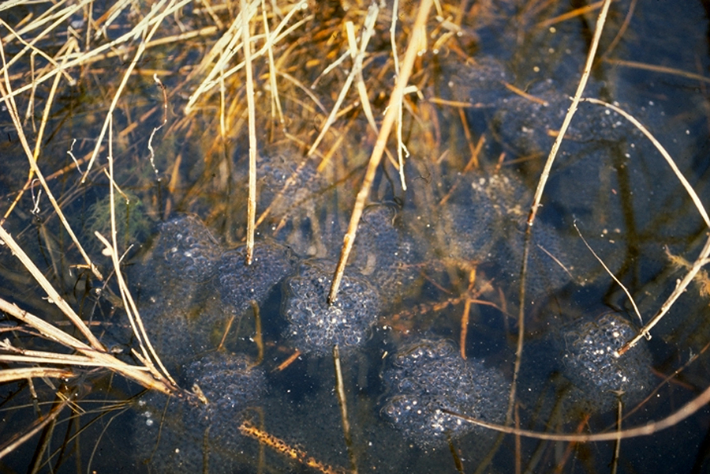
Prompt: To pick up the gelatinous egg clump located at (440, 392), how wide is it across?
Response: 101 mm

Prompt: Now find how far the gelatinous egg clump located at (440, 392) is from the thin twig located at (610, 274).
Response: 178 mm

